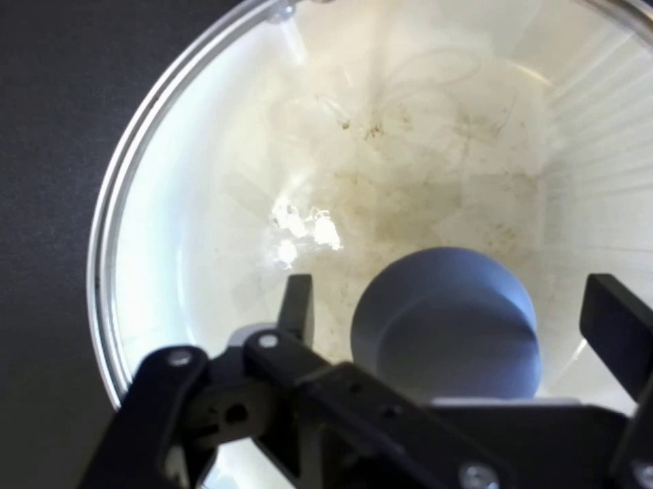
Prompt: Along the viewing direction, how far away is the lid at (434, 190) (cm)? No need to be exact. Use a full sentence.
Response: In camera coordinates, the lid at (434, 190) has a depth of 26 cm.

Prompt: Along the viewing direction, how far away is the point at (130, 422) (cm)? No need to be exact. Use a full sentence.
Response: In camera coordinates, the point at (130, 422) has a depth of 9 cm.

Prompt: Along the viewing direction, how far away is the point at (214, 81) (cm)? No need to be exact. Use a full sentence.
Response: In camera coordinates, the point at (214, 81) has a depth of 21 cm.

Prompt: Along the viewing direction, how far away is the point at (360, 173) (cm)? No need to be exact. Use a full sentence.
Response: In camera coordinates, the point at (360, 173) has a depth of 26 cm.

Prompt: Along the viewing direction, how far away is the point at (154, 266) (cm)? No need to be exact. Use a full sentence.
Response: In camera coordinates, the point at (154, 266) has a depth of 24 cm.

